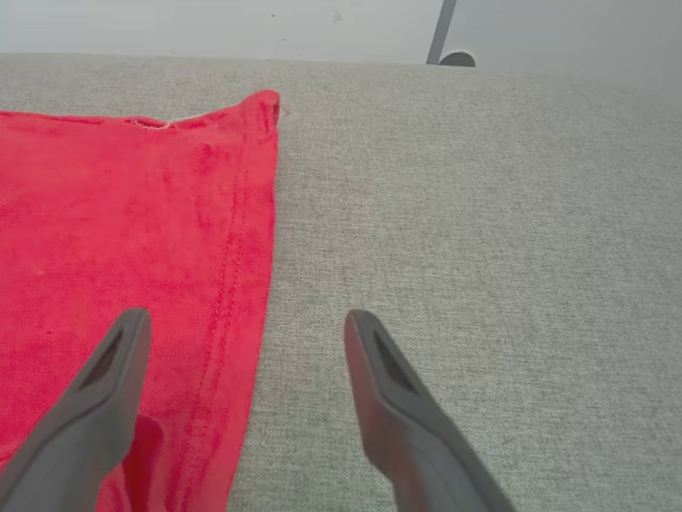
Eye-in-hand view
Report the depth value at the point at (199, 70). 12.1 in
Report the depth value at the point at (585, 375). 7.6 in
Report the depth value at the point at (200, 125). 9.5 in
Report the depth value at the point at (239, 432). 5.9 in
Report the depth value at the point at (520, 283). 8.5 in
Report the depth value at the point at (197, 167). 8.7 in
